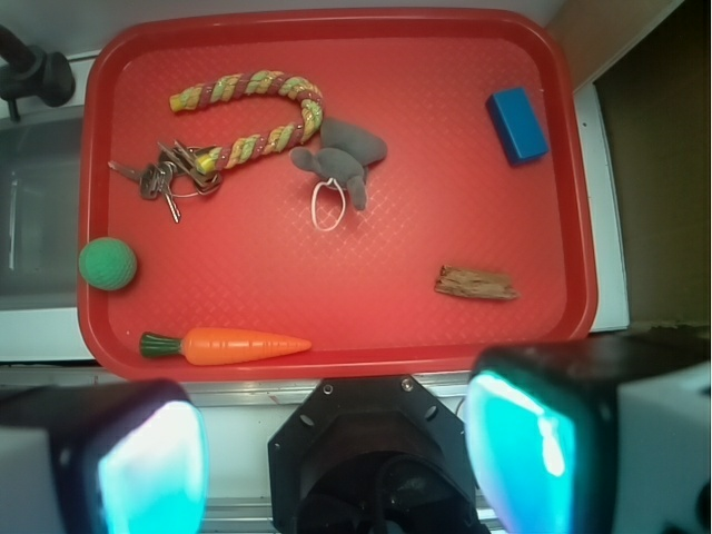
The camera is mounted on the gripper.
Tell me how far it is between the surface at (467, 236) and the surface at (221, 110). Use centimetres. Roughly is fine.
About 23 cm.
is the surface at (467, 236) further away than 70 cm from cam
No.
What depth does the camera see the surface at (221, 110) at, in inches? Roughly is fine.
About 12 in.
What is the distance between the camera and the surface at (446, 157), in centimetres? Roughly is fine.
About 30 cm.
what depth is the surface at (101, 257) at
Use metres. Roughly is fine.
About 0.27 m.
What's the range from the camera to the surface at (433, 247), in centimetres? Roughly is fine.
About 30 cm.
